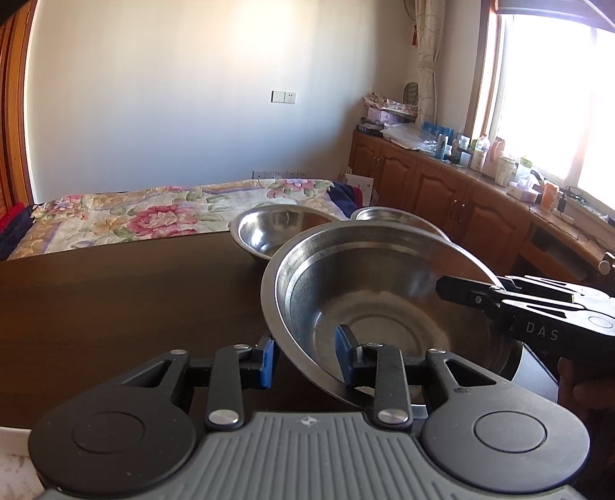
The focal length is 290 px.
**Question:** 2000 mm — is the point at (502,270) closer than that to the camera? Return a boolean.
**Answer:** true

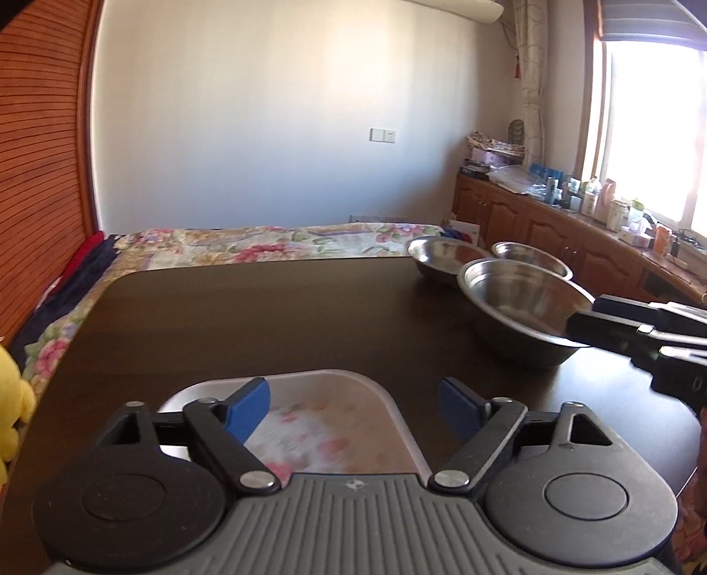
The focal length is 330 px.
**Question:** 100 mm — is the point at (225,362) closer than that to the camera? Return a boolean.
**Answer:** false

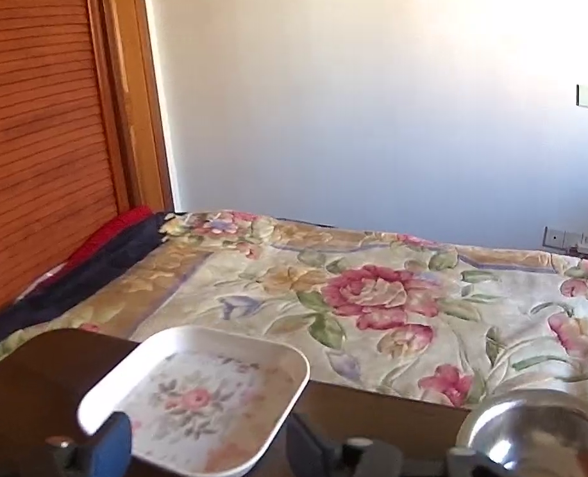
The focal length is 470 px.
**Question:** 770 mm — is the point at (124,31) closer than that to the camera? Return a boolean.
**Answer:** false

